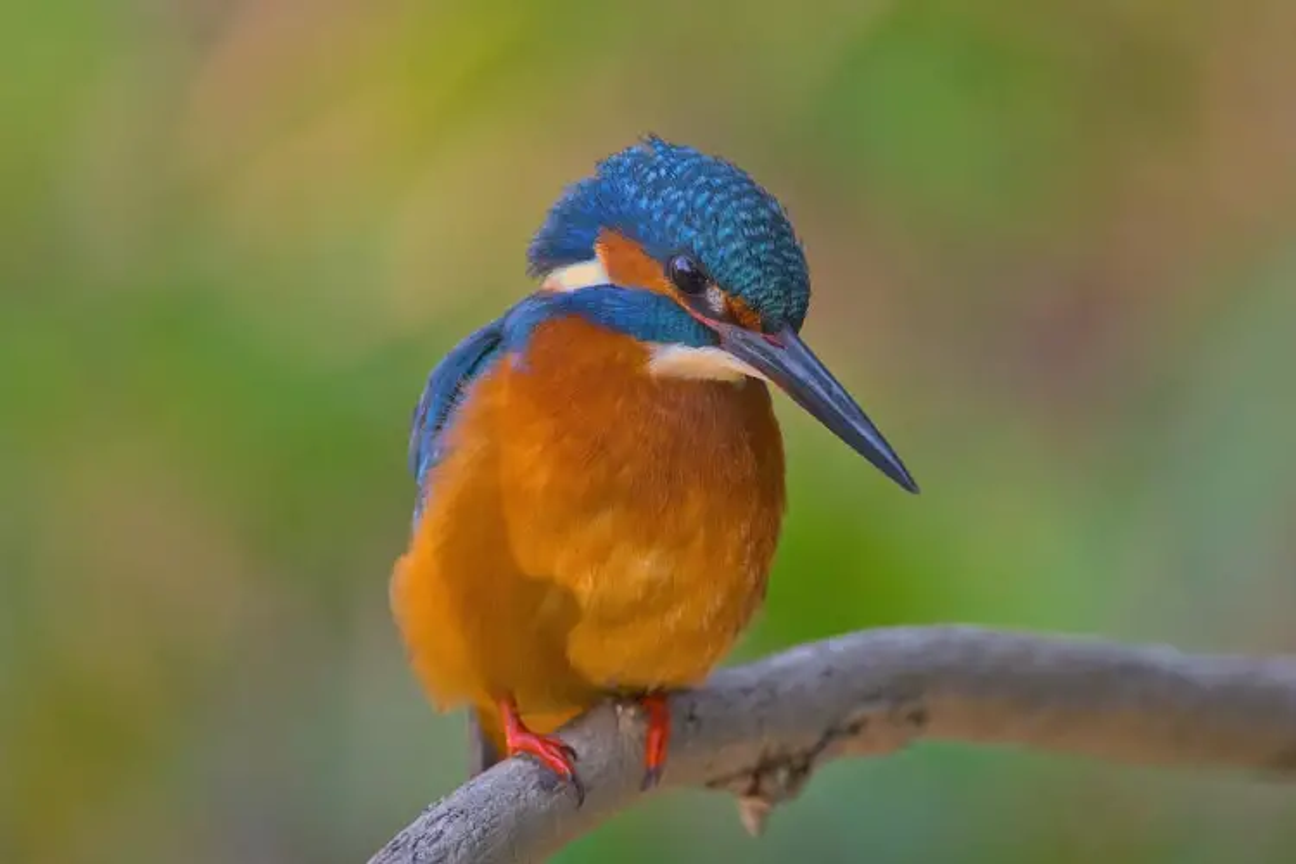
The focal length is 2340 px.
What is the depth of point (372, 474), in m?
0.511
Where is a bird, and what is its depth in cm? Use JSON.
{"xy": [612, 457], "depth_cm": 37.2}
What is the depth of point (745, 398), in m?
0.380
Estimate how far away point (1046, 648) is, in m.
0.440
